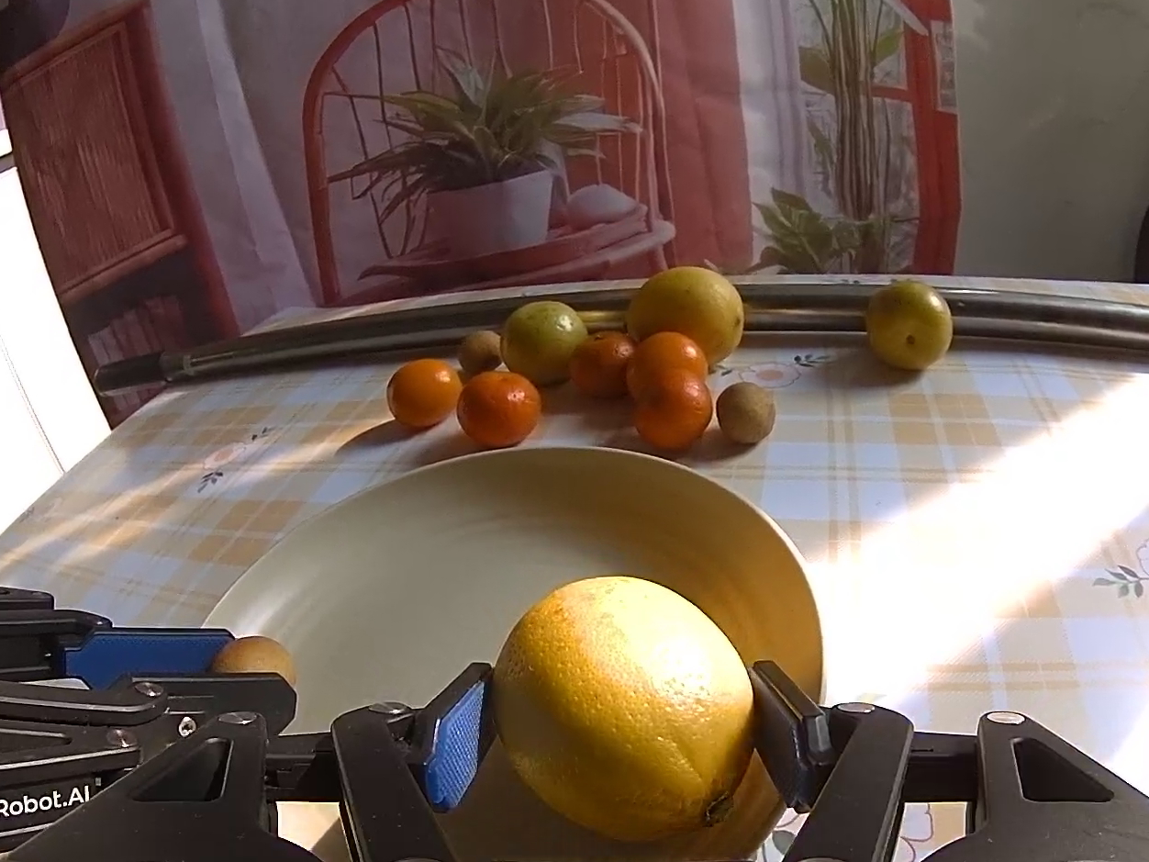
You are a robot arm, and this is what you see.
Operator: What's the camera's distance to the big yellow fruit?
[A] 11 cm [B] 19 cm
Robot: A
Operator: How wide is the big yellow fruit, so I know how far to open the claw?
[A] 5 cm [B] 2 cm
Robot: A
